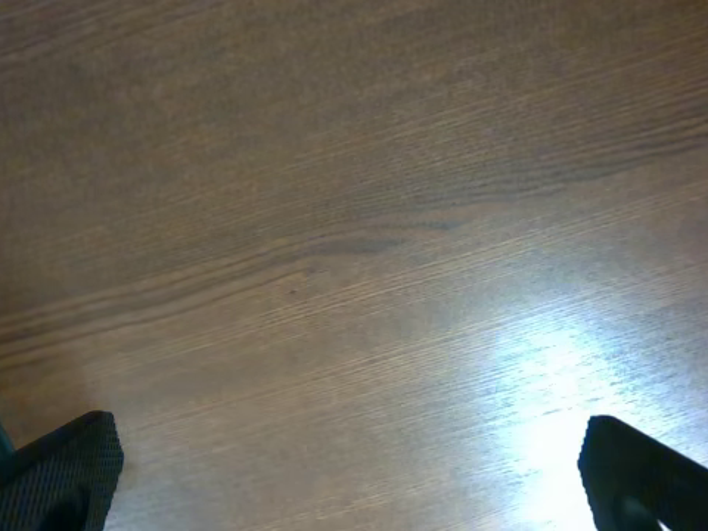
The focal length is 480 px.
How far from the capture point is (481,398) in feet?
1.123

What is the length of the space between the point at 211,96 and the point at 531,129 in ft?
0.668

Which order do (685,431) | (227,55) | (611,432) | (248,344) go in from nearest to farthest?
(611,432) < (227,55) < (248,344) < (685,431)

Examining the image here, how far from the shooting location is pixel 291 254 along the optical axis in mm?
316

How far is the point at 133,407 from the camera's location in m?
0.332

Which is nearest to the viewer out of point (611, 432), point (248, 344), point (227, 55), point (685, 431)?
point (611, 432)

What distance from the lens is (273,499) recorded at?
35.1 cm

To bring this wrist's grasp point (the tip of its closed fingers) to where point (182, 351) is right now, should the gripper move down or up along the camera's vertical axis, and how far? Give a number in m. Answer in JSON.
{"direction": "down", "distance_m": 0.024}

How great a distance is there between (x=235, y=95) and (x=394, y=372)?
0.211m

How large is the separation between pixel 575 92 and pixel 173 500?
39.6 centimetres

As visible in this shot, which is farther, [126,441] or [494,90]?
[126,441]

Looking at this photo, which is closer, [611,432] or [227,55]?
[611,432]

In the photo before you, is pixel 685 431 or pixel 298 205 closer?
pixel 298 205

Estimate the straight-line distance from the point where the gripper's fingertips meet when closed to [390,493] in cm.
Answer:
29.3

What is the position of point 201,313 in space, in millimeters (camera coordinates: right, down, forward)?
(-103, 32, 321)

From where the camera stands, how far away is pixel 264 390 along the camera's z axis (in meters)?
0.333

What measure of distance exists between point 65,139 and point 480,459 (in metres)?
0.356

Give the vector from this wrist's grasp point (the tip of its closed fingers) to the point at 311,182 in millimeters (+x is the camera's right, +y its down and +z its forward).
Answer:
(-26, -88, 213)

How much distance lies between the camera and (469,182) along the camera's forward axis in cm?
31.2

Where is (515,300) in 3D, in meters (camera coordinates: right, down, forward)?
(0.111, 0.024, 0.329)

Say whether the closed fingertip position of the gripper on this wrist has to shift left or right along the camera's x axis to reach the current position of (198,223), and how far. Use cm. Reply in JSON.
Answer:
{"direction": "left", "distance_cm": 10.0}

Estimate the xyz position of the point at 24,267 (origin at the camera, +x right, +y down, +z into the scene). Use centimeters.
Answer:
(-21.6, 0.1, 31.0)

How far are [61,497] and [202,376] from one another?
26.2cm

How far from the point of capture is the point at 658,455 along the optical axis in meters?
0.075

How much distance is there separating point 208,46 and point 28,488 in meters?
0.279

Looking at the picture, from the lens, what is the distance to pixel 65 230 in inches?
12.06

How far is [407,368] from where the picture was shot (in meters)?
0.335
